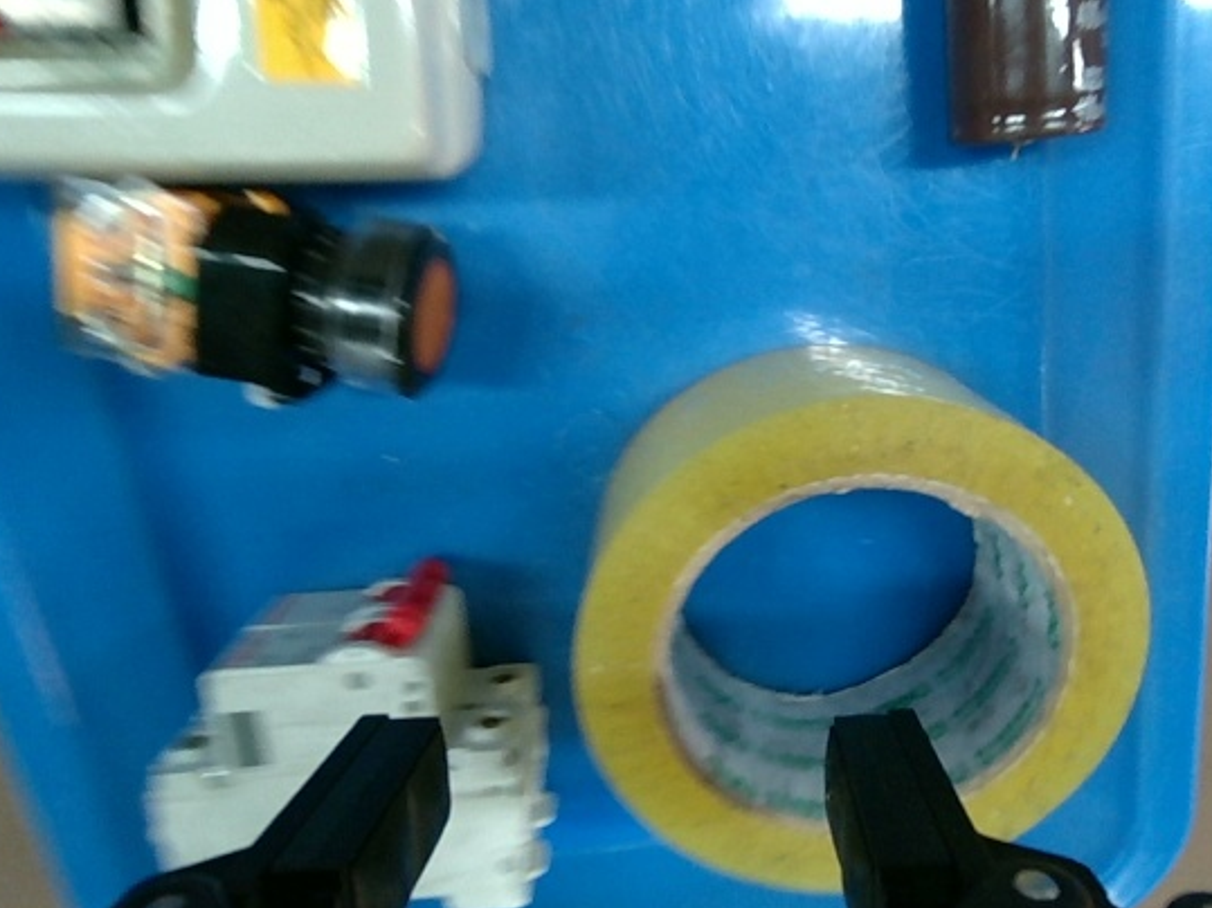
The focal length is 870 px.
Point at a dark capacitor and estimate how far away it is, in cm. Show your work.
Position in the image: (1024, 19)
Edges: (947, 14), (1105, 14)
Size in the image = 1105 - 947 = 158 px
True size ≈ 2.8 cm
Distance from the camera = focal length × true size / size in the image = 870 × 2.8 / 158 = 15.4 cm
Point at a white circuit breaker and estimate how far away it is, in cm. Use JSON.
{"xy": [304, 697], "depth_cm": 18.0}
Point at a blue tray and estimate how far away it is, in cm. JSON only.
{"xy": [709, 178], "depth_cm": 18.8}
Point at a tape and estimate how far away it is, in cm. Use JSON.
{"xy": [866, 448], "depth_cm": 15.5}
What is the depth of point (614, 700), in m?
0.17
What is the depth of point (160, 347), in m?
0.16
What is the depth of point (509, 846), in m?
0.19
